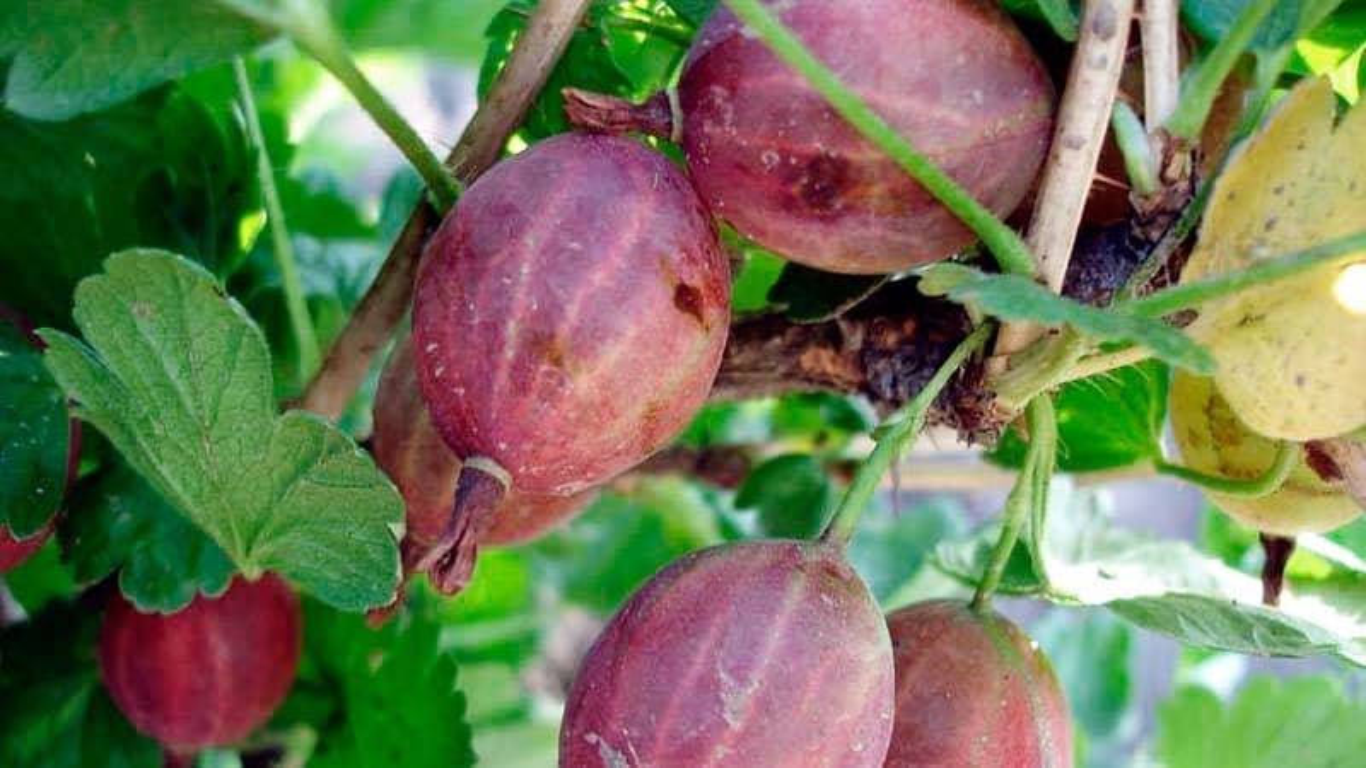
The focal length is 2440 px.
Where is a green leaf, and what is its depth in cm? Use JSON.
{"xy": [226, 429], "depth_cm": 16.3}
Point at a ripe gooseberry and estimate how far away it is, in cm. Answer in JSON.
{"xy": [564, 326], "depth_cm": 14.7}
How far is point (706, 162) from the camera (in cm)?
15.4
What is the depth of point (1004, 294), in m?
0.143
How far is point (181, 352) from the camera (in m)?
0.158
